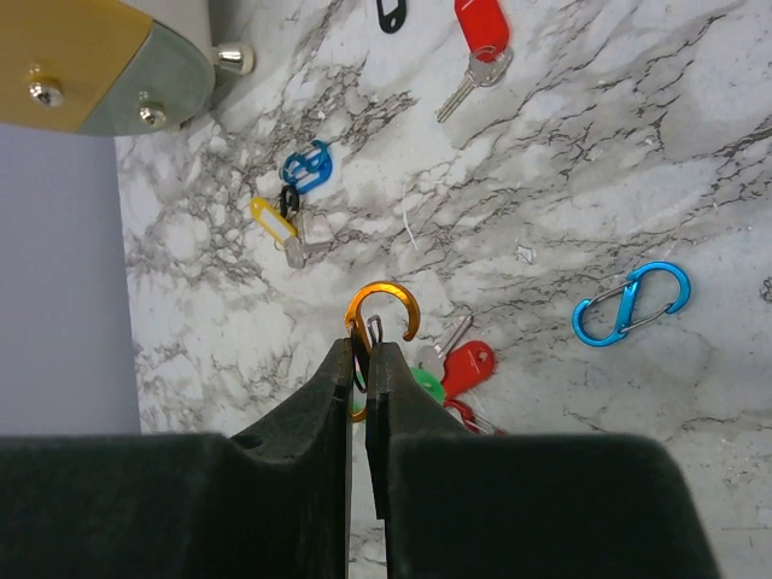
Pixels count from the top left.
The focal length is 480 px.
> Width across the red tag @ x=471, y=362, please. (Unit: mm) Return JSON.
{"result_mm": 22}
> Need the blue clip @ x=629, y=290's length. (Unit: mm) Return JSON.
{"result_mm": 51}
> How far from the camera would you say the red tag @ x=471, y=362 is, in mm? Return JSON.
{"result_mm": 262}
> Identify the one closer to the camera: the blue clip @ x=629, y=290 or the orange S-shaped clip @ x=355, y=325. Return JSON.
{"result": "orange S-shaped clip"}
